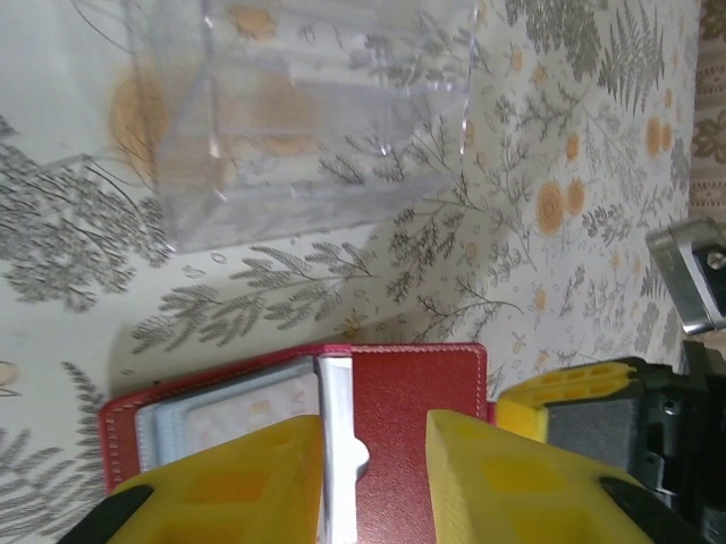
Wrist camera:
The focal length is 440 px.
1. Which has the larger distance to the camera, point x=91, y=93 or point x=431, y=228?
point x=431, y=228
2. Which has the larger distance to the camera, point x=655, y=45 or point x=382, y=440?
point x=655, y=45
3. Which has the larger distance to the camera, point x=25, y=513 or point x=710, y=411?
point x=710, y=411
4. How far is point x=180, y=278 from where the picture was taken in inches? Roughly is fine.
6 inches
